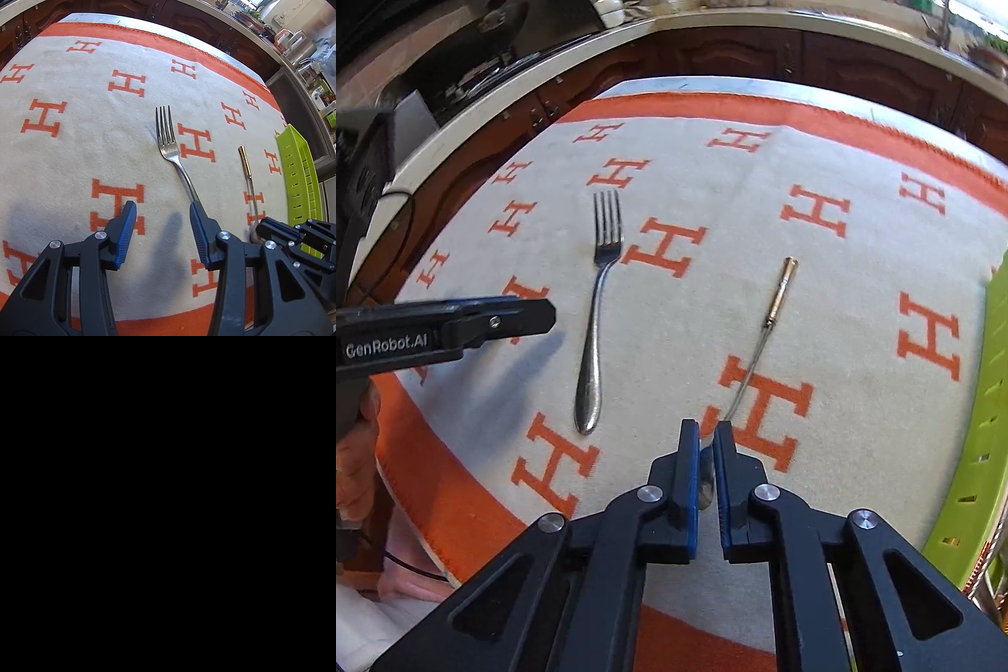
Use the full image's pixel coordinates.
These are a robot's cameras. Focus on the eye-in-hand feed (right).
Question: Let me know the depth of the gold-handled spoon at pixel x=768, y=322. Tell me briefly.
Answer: 16.0 centimeters.

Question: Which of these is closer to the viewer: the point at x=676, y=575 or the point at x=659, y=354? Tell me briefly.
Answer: I'd say the point at x=676, y=575.

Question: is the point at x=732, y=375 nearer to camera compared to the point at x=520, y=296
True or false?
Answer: True

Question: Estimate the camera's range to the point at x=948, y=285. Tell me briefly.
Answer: 14.7 centimeters from the camera.

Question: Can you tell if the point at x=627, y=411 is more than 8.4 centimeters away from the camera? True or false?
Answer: True

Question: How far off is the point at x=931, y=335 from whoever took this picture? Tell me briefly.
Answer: About 13.6 centimeters.

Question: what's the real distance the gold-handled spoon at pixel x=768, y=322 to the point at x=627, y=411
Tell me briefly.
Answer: I'd say 8.6 centimeters.

